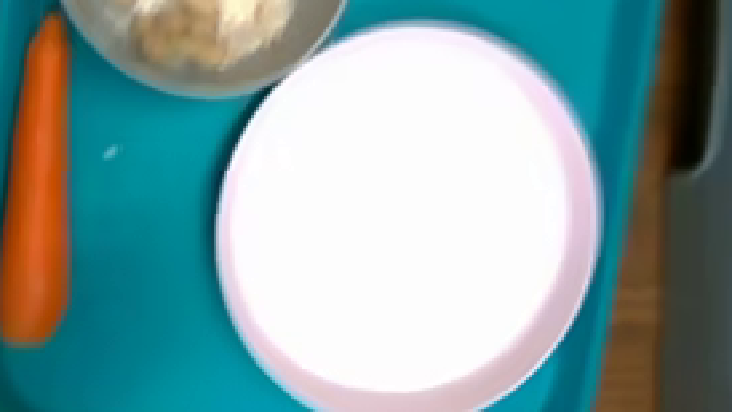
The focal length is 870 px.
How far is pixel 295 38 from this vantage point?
1.211 ft

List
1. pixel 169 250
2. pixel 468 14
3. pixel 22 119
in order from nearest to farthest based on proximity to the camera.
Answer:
pixel 22 119 < pixel 169 250 < pixel 468 14

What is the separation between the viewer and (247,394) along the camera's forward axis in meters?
0.405

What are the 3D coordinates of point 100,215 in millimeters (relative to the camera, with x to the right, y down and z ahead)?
(-118, 4, 376)

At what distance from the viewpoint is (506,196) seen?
16.94 inches

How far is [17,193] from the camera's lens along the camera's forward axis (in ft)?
1.133

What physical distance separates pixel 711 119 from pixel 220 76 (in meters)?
0.238

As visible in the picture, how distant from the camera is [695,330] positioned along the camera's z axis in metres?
0.445

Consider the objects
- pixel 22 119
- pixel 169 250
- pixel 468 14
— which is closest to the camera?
pixel 22 119

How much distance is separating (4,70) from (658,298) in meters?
0.341

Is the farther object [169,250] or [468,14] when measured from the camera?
[468,14]

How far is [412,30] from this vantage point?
1.274 feet

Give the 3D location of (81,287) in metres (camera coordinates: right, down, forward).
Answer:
(-0.127, 0.036, 0.376)

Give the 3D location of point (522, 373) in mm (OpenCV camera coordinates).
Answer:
(76, 82, 433)

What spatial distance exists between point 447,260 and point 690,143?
0.142 metres

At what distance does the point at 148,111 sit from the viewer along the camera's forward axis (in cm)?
37.8

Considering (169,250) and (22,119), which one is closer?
(22,119)

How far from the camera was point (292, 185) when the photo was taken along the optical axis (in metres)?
0.397

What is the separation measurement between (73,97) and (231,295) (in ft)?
0.361

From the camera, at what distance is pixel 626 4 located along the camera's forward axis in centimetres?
44.0

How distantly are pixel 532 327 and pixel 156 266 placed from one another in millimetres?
188

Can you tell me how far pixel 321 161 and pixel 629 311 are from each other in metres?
0.186
